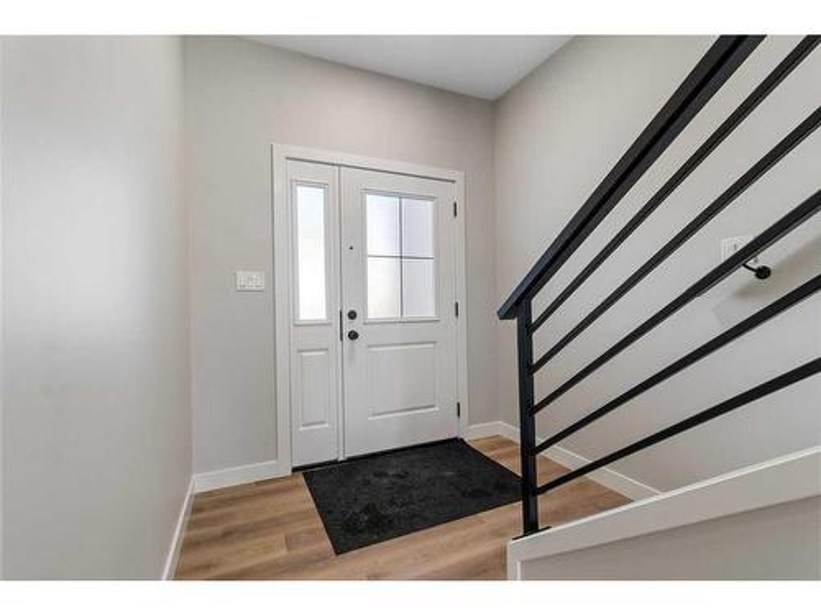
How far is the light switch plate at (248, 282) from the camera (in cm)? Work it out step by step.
Opposite edges: (235, 281), (265, 281)
True size ≈ 18.9 cm
Apparent size = 265 - 235 = 30 px
Focal length ≈ 350 px
Distance = focal length · true size / apparent size = 350 · 18.9 / 30 = 220.5 cm
